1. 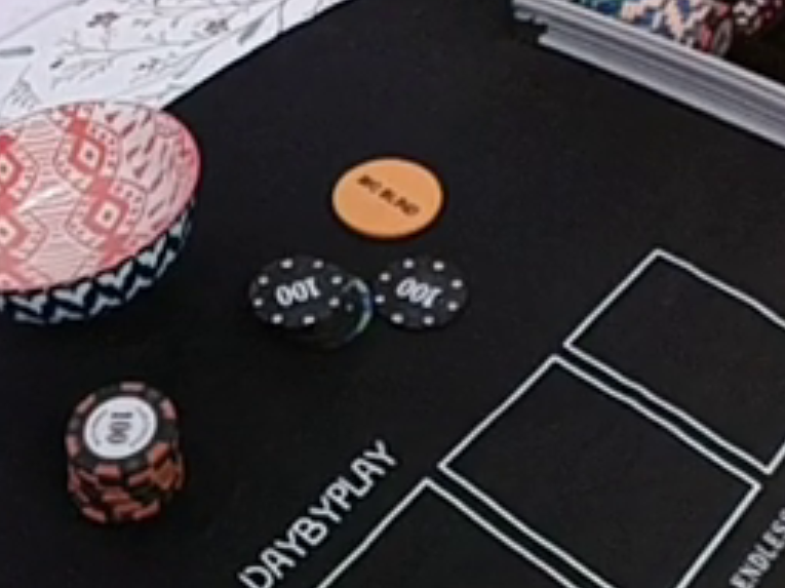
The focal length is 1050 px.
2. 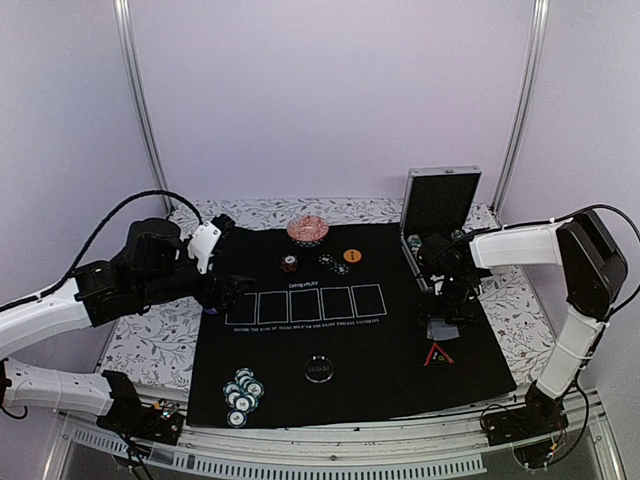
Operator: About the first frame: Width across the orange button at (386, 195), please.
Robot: 51 millimetres
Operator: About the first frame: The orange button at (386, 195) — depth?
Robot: 457 millimetres
